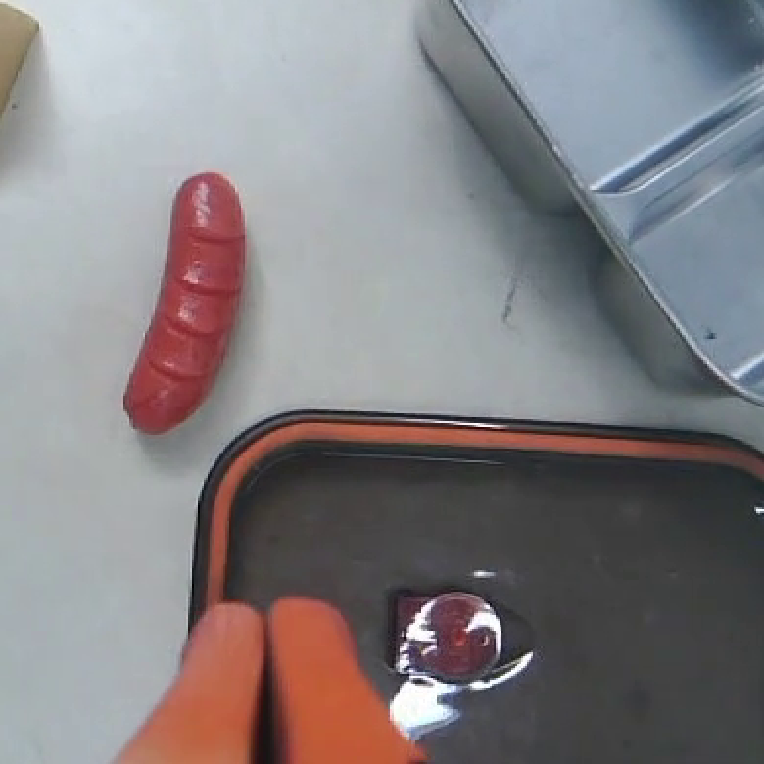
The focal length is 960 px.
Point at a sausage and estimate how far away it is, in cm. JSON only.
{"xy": [187, 304], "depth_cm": 33.1}
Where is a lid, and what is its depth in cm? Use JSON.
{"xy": [633, 559], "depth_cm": 35.6}
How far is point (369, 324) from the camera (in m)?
0.360
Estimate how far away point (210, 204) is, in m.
0.337
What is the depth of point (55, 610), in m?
0.342
